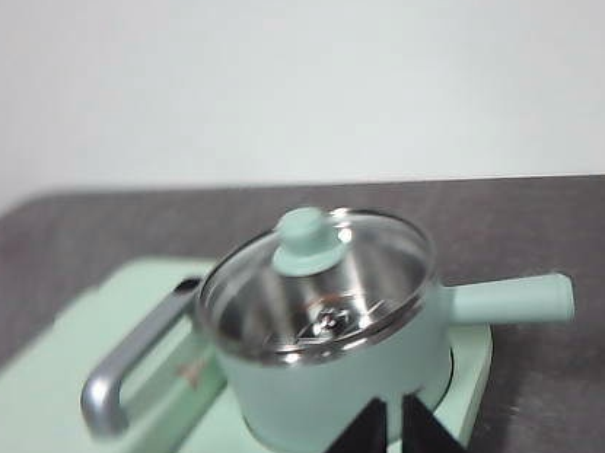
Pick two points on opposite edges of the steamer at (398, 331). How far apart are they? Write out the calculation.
Actual size ≈ 15.4 cm
Edge pixels: (342, 208), (434, 408)
Size in the image = √((434 − 342)² + (408 − 208)²) = 220 px
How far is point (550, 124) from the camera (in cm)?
75.8
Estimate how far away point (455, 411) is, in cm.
42.6
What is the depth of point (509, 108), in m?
0.76
